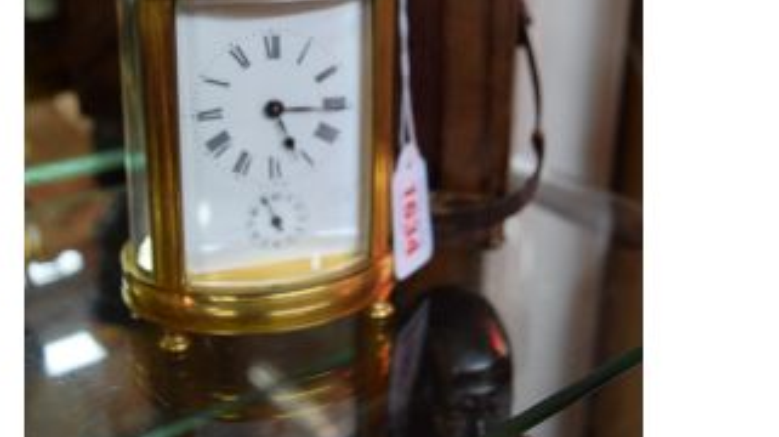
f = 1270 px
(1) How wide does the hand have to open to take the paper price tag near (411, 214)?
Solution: about 1.1cm
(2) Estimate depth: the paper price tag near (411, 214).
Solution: about 37.3cm
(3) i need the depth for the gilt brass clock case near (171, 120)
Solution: about 32.8cm
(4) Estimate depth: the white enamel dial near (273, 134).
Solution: about 34.0cm
